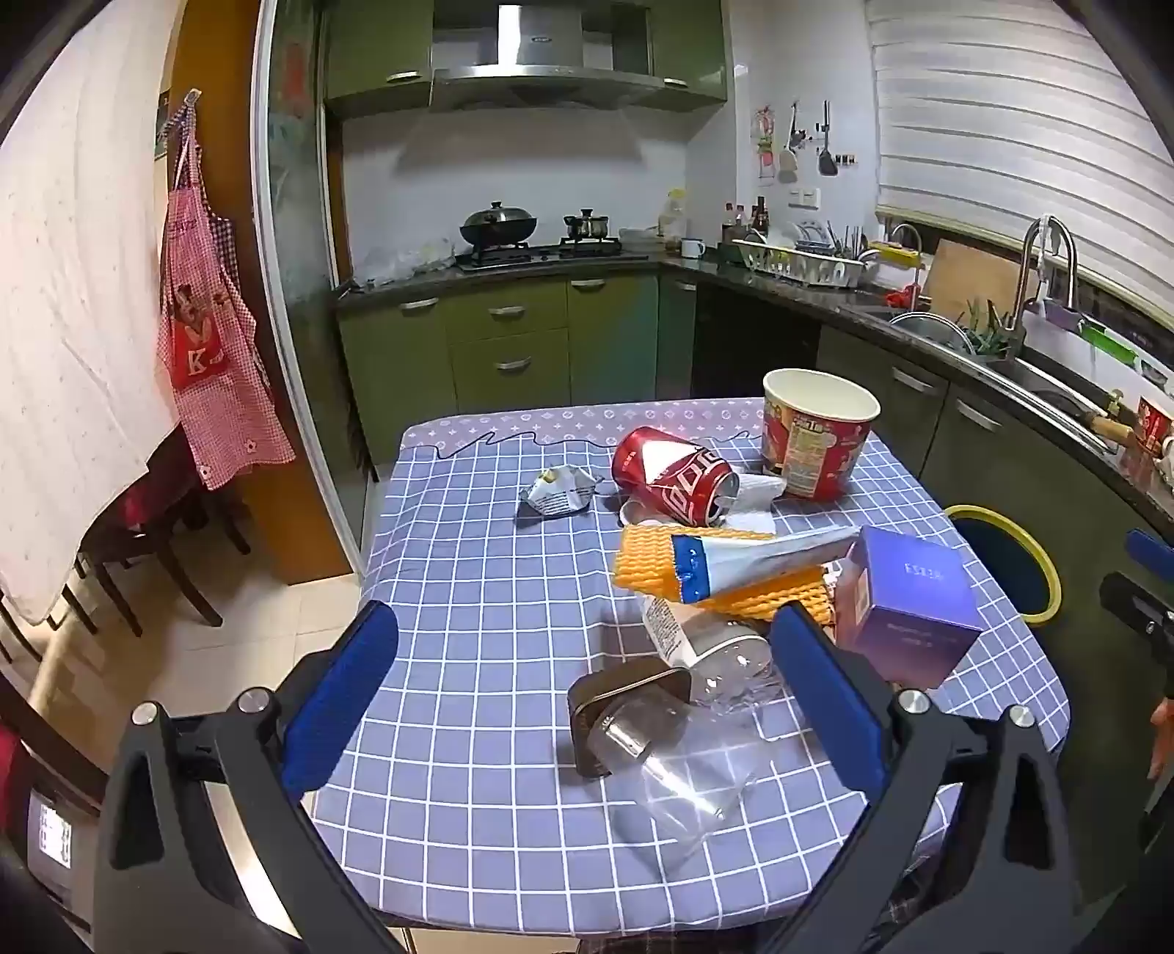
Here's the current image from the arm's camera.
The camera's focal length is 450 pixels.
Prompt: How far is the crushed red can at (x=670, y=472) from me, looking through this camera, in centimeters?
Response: 39.6 centimeters

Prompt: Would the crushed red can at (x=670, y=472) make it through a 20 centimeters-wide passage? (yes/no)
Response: yes

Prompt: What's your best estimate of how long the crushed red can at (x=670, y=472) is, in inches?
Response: 4.7 inches

